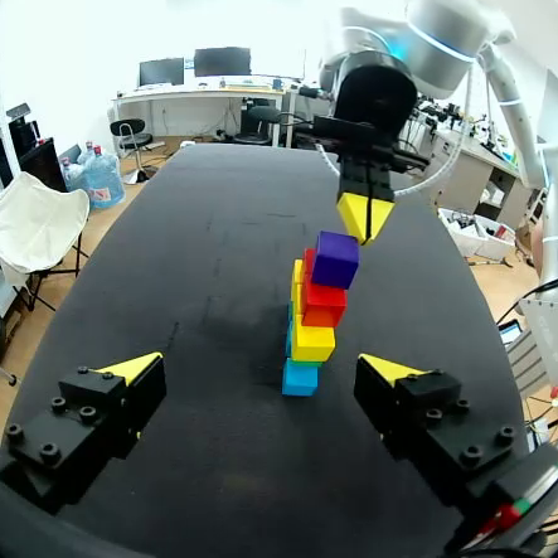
The small purple cube has a width of 1.2 inches.
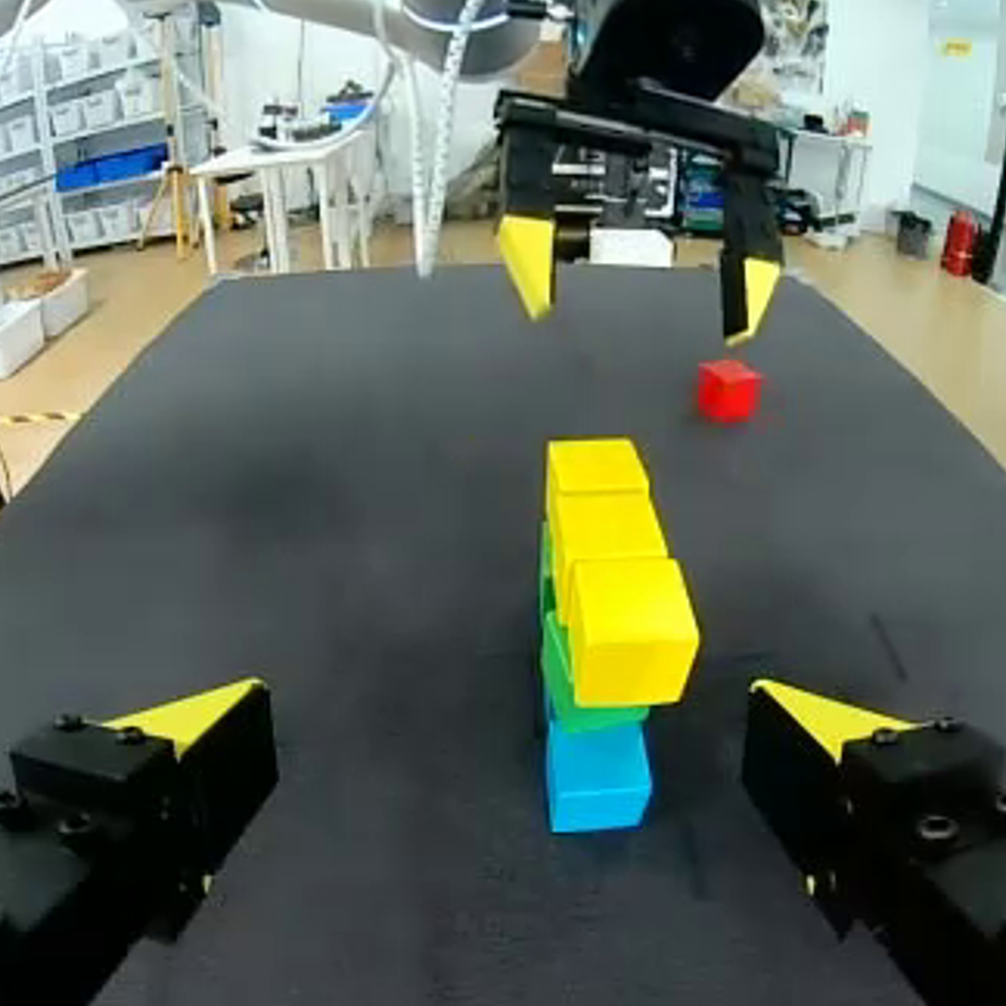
The yellow cube seen at [631, 631] has a width of 1.3 inches.
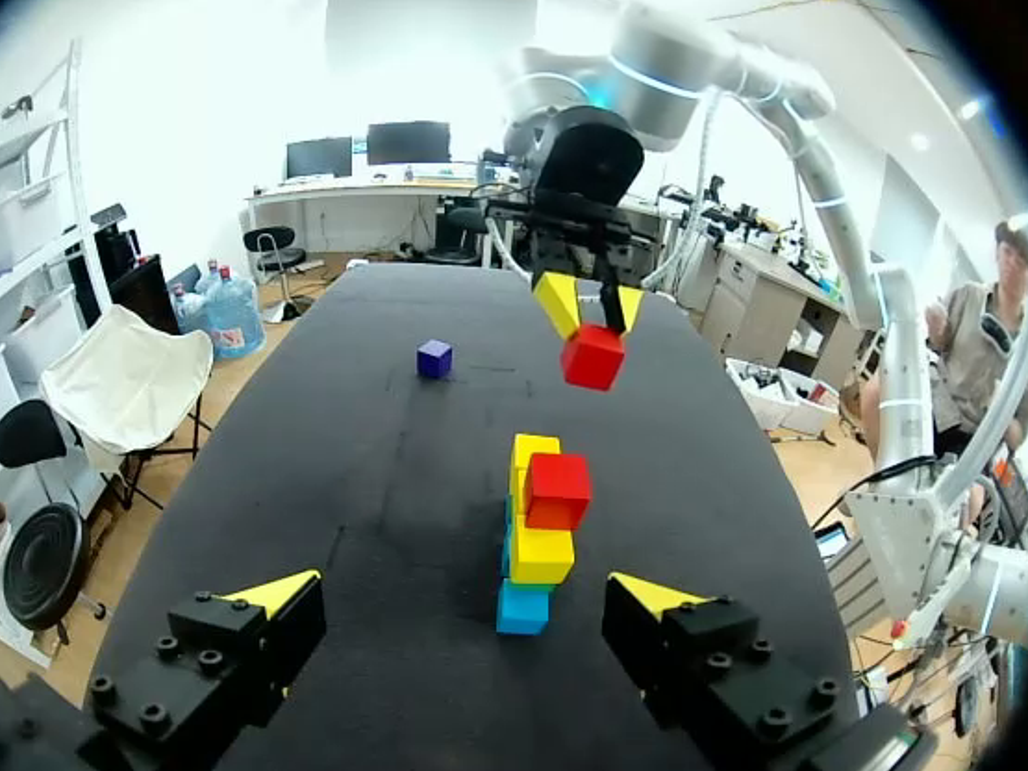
The red cube seen at [558, 493] has a width of 1.4 inches.
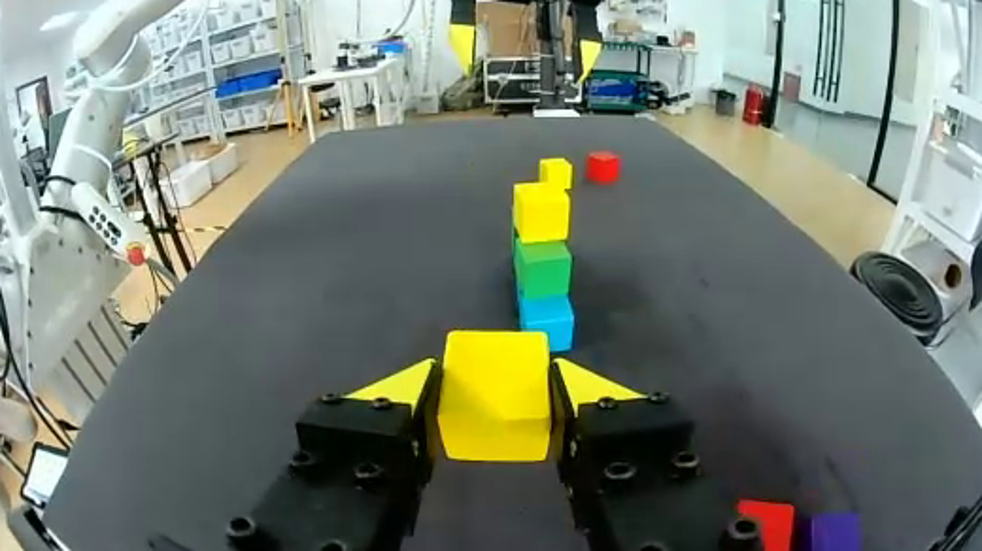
The green cube seen at [541, 263] has a width of 1.3 inches.
